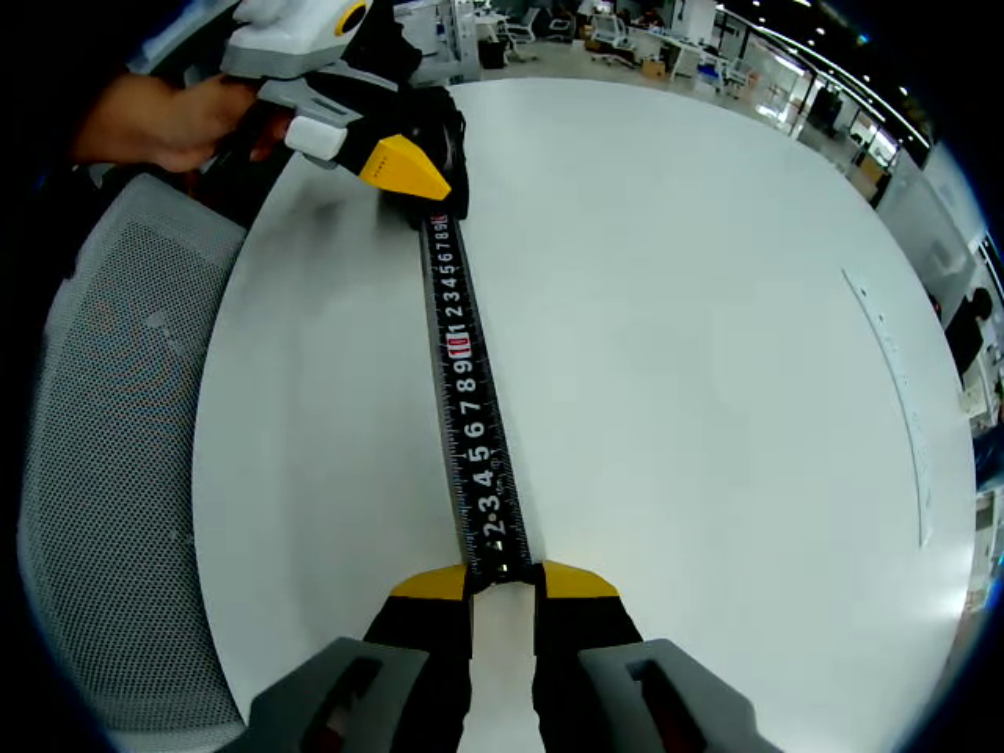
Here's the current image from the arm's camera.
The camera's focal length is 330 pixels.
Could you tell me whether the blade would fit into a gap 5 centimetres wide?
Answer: Yep.
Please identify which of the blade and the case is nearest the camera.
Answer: The blade.
